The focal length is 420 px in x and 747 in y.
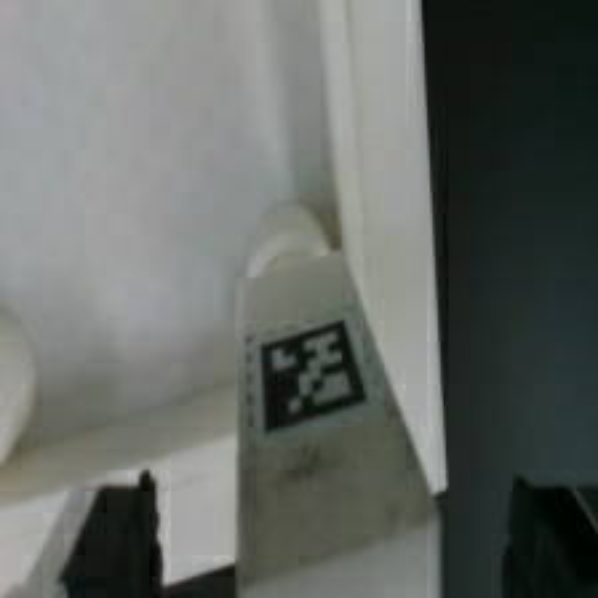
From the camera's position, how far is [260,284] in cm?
11.8

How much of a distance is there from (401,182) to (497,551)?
11.4 cm

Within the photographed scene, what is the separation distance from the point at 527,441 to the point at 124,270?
16.6cm

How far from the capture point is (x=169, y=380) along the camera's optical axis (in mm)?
162

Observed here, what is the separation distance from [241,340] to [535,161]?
4.78 inches

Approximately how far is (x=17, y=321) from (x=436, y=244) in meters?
0.16

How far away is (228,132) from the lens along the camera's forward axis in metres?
0.15

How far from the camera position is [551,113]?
15.6cm

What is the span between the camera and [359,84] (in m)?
0.12

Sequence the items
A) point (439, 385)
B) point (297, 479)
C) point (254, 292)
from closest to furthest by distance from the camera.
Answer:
point (297, 479) → point (254, 292) → point (439, 385)

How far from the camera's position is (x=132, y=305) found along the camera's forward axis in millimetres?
157

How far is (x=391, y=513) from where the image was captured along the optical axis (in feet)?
0.21

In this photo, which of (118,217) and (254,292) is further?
(118,217)

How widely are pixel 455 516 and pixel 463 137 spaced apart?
0.09 metres

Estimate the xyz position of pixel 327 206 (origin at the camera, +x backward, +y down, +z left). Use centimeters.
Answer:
(-15.5, -1.8, -0.9)

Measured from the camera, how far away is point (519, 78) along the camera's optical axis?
154 mm

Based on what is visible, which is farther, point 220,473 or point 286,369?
point 220,473

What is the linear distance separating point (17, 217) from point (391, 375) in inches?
5.29

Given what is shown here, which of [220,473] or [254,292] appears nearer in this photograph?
[254,292]

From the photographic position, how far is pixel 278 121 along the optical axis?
15.0cm

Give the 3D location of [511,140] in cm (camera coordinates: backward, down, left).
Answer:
(-15.7, -3.2, -7.7)

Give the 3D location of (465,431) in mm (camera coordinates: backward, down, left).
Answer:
(-175, 32, -67)

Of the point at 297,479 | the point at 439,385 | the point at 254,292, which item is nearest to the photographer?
the point at 297,479
